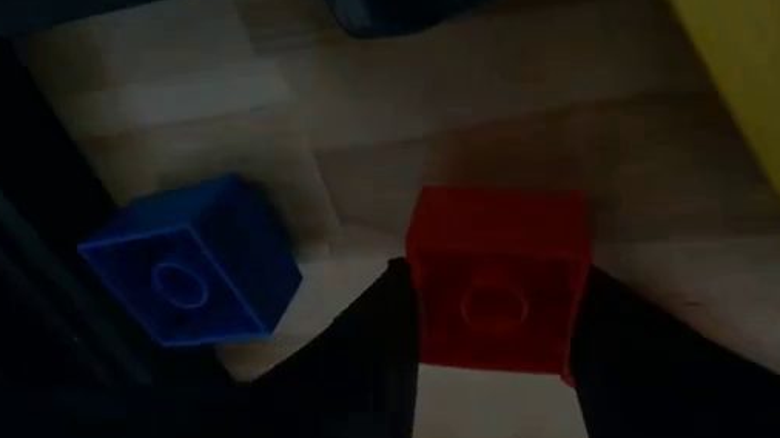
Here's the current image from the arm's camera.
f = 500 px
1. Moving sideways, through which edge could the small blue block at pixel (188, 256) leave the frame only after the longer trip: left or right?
right
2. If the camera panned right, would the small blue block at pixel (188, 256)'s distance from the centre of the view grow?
yes
